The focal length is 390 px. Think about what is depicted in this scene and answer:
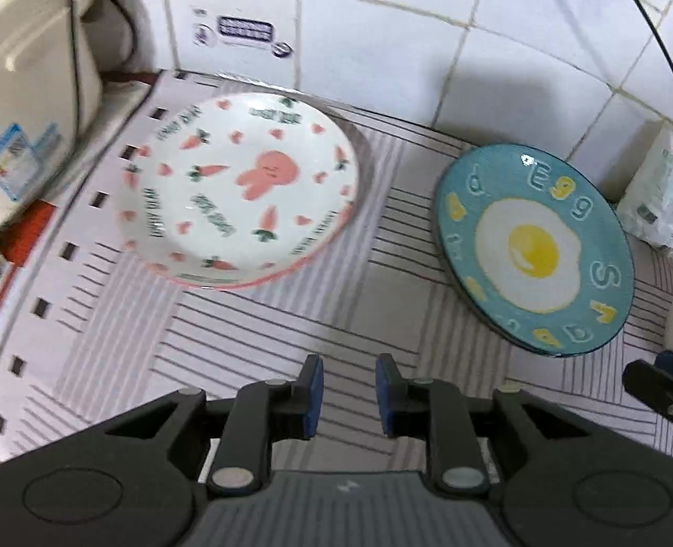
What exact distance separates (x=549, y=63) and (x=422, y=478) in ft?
1.17

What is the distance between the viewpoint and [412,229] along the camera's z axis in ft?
1.06

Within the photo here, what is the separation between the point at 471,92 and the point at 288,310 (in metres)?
0.27

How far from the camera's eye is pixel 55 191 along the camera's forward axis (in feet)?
1.01

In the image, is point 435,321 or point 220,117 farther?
point 220,117

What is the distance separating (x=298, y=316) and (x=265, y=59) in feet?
0.87

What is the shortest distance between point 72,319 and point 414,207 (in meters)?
0.30

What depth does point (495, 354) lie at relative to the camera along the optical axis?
0.926 feet

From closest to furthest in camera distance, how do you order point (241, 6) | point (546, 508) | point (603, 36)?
point (546, 508) < point (603, 36) < point (241, 6)

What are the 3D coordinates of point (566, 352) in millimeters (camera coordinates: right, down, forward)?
(169, 58, 251)

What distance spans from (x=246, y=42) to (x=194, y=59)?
0.07 m

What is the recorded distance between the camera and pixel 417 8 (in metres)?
0.28

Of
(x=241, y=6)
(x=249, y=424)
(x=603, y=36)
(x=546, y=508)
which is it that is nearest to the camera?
(x=546, y=508)

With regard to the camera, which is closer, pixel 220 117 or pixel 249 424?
pixel 249 424

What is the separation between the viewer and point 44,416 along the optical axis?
0.22m

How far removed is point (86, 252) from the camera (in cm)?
28.4

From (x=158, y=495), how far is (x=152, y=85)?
43.6 cm

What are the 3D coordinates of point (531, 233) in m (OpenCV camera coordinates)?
(0.178, -0.037, 0.329)

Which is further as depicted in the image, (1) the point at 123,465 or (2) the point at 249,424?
(2) the point at 249,424

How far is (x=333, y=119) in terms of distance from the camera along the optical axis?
371mm

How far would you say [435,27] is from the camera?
0.940ft

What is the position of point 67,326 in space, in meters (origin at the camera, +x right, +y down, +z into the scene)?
(-0.212, 0.041, 0.256)

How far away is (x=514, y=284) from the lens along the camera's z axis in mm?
310
